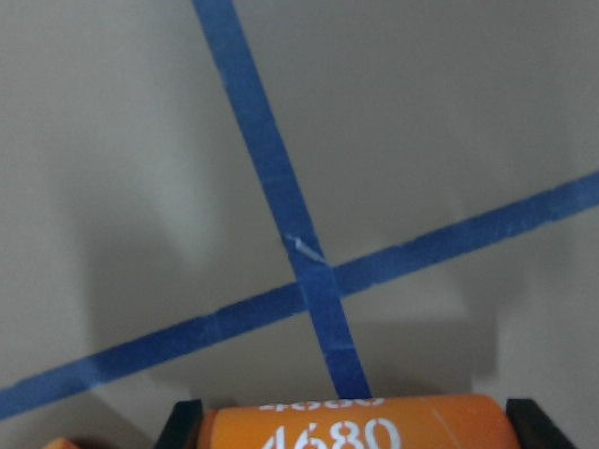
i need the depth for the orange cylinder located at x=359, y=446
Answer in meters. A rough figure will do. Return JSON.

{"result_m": 0.13}

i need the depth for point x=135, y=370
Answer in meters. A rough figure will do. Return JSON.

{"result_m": 0.16}

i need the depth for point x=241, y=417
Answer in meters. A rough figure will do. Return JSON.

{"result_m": 0.13}

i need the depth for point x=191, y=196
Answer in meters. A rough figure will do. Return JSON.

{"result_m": 0.15}

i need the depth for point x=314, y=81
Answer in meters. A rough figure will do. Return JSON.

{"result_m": 0.14}

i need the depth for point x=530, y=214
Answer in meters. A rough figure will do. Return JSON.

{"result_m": 0.15}

